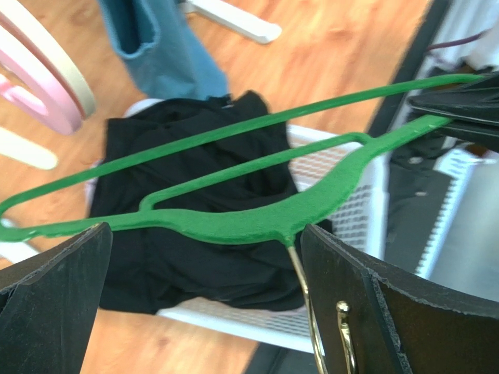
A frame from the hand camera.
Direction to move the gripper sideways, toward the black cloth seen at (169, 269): left.
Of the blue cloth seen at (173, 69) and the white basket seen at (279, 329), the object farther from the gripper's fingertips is the blue cloth.
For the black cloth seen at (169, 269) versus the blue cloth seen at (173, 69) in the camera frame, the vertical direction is down.
